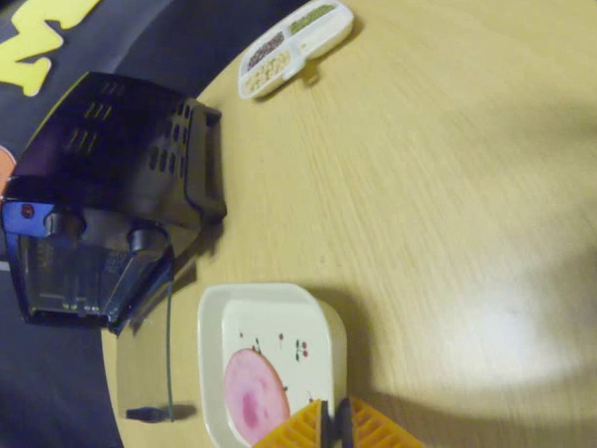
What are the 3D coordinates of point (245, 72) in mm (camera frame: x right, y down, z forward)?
(-65, -206, 324)

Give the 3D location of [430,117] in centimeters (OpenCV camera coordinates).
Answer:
(7.0, -7.1, 15.5)

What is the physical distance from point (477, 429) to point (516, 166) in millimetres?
135

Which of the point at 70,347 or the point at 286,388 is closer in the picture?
the point at 286,388

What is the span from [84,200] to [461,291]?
24.4 centimetres

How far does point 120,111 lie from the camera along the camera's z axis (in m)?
0.261

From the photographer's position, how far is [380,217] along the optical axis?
0.161 metres

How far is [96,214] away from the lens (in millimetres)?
199

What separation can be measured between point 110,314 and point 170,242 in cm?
26.6

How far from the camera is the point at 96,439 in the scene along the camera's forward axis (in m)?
0.715

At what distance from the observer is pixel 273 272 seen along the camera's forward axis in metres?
0.211

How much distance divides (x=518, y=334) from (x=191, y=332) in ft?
0.910

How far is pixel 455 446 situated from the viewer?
3.60 inches

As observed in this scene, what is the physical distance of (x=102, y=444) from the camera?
2.343 feet

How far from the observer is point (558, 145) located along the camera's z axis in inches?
3.96

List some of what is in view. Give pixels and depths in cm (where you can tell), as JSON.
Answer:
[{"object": "white square plate", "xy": [265, 323], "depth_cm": 19.2}, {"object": "oven", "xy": [113, 186], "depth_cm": 21.3}, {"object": "divided snack tray", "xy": [294, 34]}]

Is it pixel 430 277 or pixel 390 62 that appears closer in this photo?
pixel 430 277
